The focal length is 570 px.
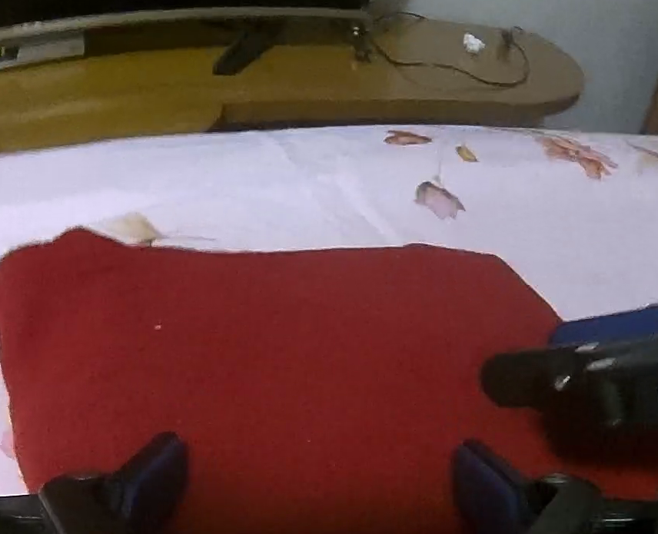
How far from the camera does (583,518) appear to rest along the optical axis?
0.270 feet

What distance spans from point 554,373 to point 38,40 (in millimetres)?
733

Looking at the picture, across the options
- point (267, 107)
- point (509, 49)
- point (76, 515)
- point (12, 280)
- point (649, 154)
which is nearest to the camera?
point (76, 515)

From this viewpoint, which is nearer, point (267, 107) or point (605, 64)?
point (267, 107)

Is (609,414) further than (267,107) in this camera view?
No

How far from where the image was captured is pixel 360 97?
683mm

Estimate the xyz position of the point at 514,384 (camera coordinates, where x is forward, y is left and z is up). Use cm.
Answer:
(18.6, -6.3, -3.9)

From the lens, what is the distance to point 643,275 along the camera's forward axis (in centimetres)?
32.5

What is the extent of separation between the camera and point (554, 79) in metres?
0.885

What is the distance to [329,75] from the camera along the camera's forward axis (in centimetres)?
72.3

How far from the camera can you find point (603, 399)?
0.162 meters

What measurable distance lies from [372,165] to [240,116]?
12.35 inches

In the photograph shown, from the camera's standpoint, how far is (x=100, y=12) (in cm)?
64.8

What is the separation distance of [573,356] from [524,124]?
68.9cm

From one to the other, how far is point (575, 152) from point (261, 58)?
0.457m

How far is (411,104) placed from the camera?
705mm

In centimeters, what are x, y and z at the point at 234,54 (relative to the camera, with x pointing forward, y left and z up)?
(71.3, 12.3, 28.1)

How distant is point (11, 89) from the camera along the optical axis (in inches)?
24.34

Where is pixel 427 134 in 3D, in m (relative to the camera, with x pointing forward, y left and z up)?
(0.427, -0.075, 0.101)

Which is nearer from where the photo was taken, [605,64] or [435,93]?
[435,93]

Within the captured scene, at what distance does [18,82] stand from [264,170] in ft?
1.615

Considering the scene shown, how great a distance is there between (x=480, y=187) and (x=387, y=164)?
0.064 meters

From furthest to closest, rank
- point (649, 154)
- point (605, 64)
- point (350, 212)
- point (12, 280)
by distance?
point (605, 64) > point (649, 154) > point (350, 212) > point (12, 280)
